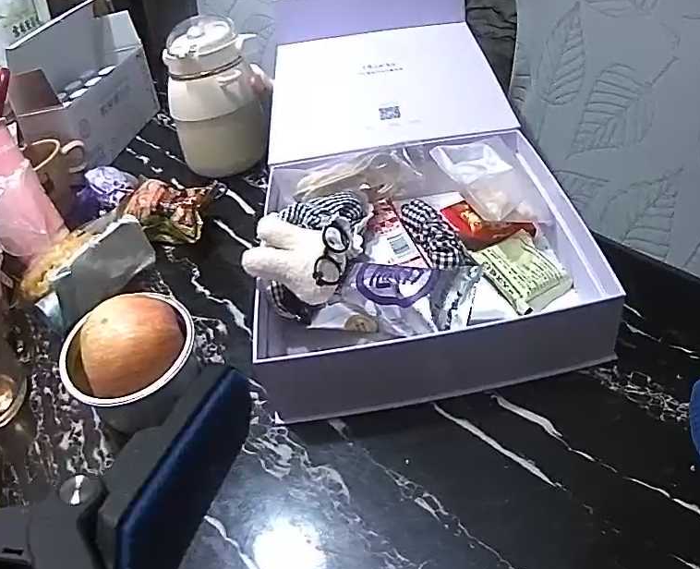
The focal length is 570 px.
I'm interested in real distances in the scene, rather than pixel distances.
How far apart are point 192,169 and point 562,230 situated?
0.39m

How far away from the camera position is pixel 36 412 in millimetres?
384

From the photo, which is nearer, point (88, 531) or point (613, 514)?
point (88, 531)

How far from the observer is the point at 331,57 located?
57.7 cm

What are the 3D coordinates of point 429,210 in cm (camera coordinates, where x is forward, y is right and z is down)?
(44.8, 6.4, -5.9)

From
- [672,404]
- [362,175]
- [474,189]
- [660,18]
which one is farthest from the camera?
[660,18]

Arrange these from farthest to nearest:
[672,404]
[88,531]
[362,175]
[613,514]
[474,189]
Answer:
[362,175]
[474,189]
[672,404]
[613,514]
[88,531]

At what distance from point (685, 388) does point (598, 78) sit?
1.439 ft

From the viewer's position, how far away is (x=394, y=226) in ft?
1.50

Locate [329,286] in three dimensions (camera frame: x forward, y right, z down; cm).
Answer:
(35.8, -1.3, 0.2)

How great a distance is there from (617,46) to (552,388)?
18.09 inches

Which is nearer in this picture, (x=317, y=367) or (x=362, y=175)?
(x=317, y=367)

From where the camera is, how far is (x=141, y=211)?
50.1 centimetres

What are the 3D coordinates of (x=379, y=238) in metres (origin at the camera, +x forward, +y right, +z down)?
(0.450, 0.023, -0.036)

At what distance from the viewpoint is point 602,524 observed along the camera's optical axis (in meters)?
0.26

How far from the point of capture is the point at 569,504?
27.6 centimetres

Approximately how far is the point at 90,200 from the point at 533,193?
0.45 metres

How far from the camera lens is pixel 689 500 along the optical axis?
0.26 meters

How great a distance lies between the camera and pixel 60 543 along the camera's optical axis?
0.07 m

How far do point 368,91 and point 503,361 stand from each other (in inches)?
12.36

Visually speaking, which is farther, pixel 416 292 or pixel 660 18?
pixel 660 18

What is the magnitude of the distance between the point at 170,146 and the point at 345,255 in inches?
16.07

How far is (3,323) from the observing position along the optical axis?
1.366ft
